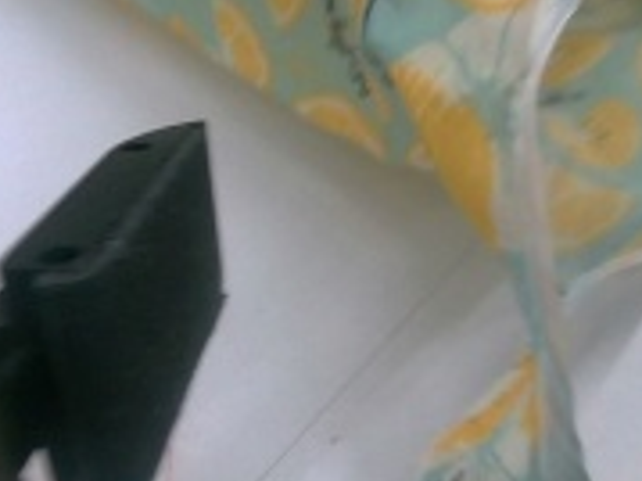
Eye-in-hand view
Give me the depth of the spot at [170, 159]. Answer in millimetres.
The spot at [170, 159] sits about 100 mm away.

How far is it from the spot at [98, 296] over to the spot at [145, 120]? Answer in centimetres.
Close to 19.4 cm.

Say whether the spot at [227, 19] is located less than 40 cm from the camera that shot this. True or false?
True.

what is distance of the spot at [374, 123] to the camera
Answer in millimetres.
Close to 231 mm.

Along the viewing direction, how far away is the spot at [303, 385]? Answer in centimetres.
22.2 cm or so.

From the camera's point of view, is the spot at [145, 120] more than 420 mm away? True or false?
False.

